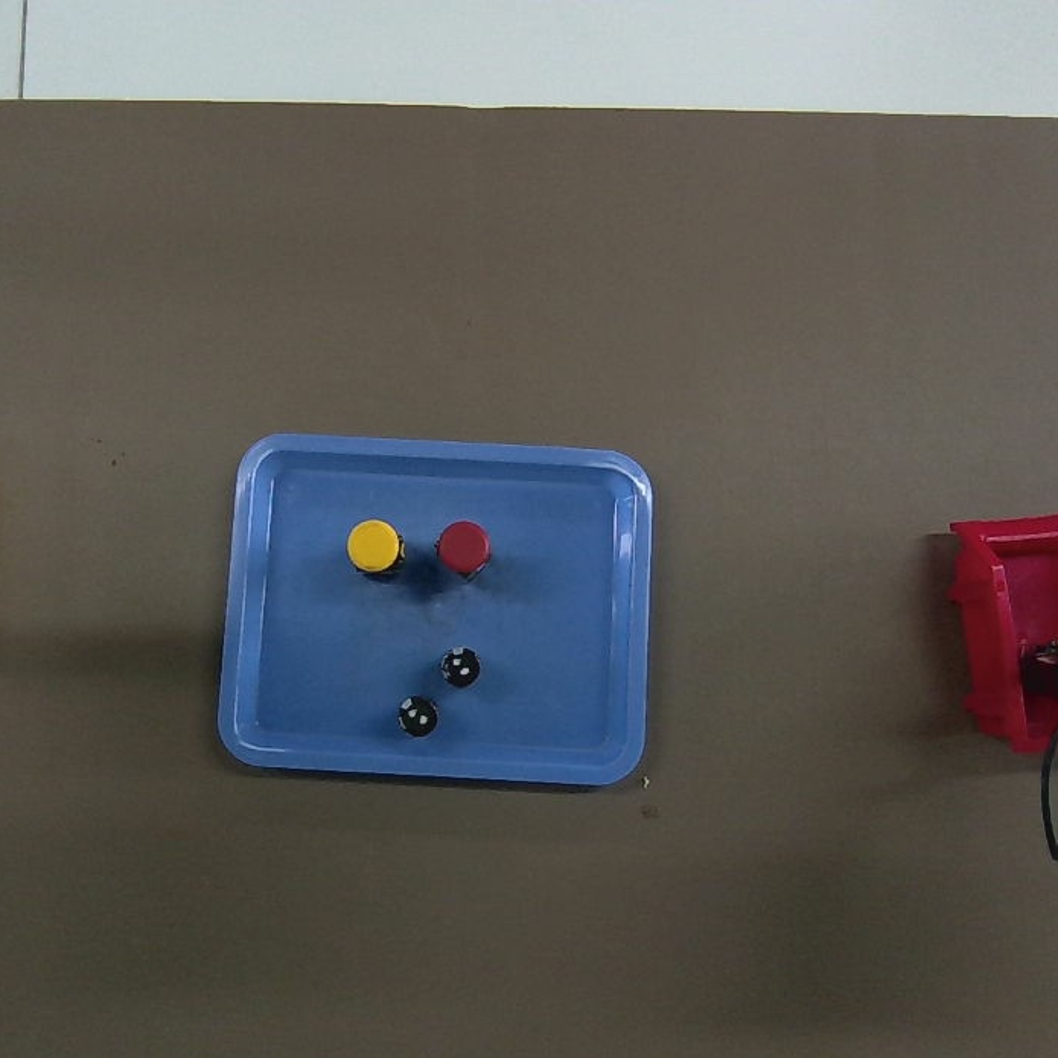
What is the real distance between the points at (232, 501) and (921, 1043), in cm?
69.2
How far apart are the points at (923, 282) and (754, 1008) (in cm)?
61.0
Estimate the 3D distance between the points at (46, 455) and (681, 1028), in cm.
68.8
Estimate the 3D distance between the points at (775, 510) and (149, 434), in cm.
52.4
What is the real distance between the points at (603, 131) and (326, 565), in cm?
43.8
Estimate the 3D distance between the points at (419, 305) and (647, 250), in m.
0.199
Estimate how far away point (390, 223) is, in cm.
88.8
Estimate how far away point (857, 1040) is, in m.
0.812
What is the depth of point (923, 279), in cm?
88.2
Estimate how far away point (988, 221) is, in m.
0.887
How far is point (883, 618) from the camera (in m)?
0.848
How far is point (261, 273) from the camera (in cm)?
88.6
